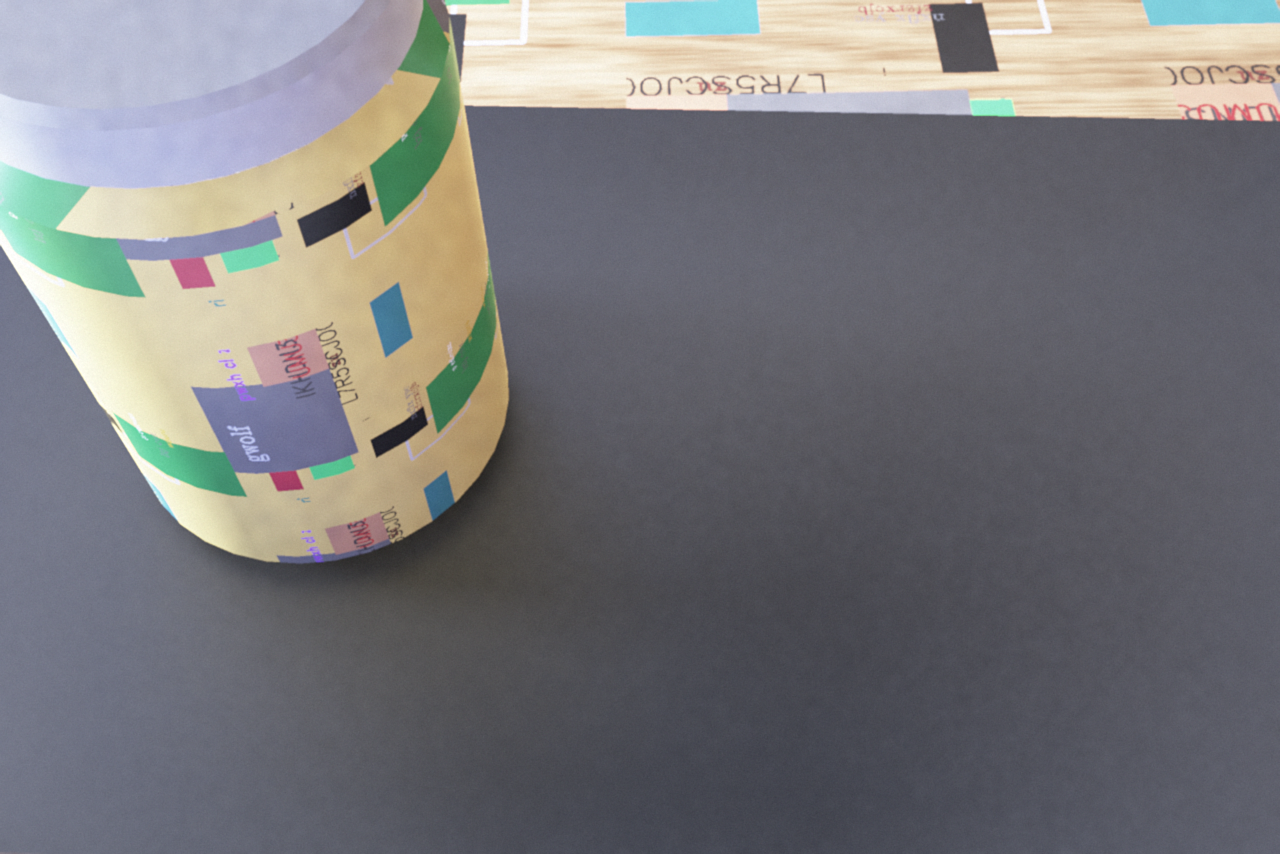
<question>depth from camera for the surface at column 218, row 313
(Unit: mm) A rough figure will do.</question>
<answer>Maybe 206 millimetres.</answer>
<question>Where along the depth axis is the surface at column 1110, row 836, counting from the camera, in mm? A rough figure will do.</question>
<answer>Maybe 247 millimetres.</answer>
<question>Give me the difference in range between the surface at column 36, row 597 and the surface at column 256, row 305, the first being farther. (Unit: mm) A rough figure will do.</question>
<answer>That's about 71 millimetres.</answer>
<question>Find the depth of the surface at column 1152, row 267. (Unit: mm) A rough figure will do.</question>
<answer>Close to 323 millimetres.</answer>
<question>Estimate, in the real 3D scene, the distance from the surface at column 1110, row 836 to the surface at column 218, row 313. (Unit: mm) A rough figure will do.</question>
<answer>Roughly 185 millimetres in a straight line.</answer>
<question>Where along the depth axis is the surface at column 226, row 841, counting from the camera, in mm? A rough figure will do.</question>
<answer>Roughly 248 millimetres.</answer>
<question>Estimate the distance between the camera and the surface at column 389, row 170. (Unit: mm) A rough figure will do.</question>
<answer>Approximately 203 millimetres.</answer>
